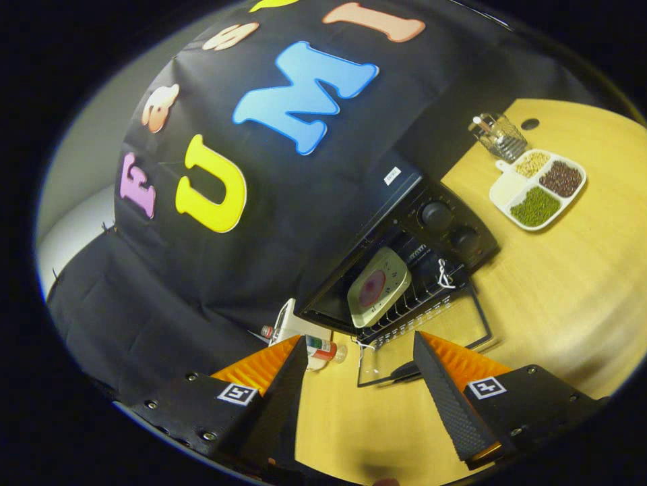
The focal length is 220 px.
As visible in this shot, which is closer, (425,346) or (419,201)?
(425,346)

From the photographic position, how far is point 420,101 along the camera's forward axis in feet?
1.192

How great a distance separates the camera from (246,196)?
579 mm

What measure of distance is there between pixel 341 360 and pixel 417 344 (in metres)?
0.418

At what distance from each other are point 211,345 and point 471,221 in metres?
1.192

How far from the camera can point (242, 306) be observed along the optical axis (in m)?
0.830

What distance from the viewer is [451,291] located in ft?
0.884

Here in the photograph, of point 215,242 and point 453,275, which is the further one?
point 215,242

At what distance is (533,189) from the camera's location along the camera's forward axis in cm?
20.0

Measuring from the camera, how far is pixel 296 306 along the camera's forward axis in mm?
389

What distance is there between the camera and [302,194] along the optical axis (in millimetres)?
552

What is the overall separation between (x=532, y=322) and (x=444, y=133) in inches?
19.23

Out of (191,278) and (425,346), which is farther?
(191,278)

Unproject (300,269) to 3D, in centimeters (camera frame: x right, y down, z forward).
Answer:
(-7.4, 9.7, 69.2)

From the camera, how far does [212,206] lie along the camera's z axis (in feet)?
2.001

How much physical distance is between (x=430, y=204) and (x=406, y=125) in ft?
1.071

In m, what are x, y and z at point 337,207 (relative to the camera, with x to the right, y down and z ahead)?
(0.037, -0.105, 0.557)

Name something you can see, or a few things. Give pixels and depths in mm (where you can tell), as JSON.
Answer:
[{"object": "plate", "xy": [379, 285]}, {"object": "door", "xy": [458, 331], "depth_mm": 224}, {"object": "small wire basket", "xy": [499, 135]}, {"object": "oven", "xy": [455, 233], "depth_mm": 247}]
